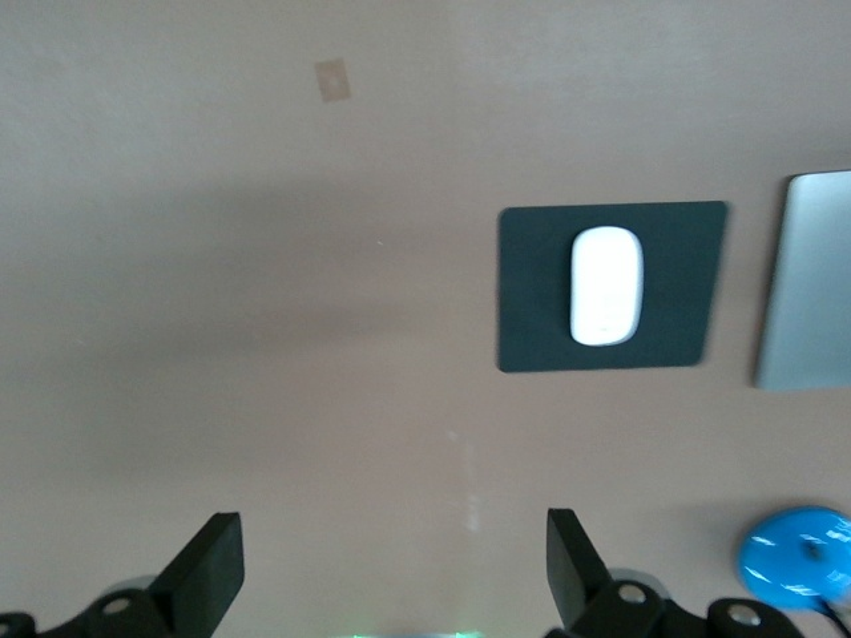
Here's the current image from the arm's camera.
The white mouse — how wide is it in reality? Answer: 7 cm.
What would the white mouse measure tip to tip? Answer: 11 cm.
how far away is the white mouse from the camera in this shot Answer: 45 cm.
